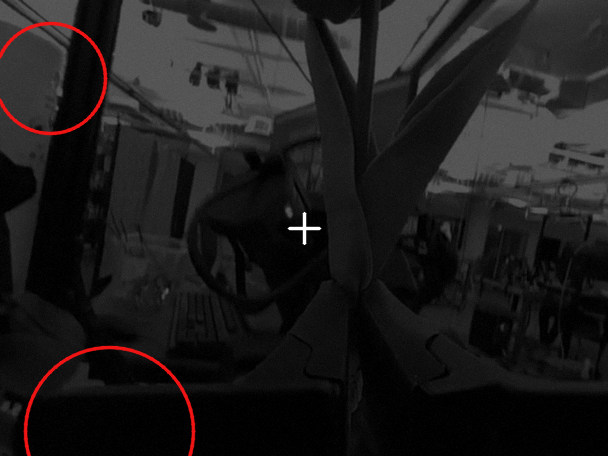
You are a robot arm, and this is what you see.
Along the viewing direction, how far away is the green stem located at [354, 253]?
It's roughly 0.11 m from the lens.
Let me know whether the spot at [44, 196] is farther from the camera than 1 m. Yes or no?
No.
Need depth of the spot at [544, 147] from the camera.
Around 4.81 m.
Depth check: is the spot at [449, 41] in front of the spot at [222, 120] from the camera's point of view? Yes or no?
Yes.
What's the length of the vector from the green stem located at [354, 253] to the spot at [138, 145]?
Looks like 4.30 m.
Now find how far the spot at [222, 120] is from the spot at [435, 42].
The distance is about 3.12 m.
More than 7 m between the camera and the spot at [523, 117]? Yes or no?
No.
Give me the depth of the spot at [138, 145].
Somewhere near 4.02 m.
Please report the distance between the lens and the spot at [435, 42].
2.34 m.
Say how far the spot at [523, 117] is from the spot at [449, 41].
approx 3.00 m
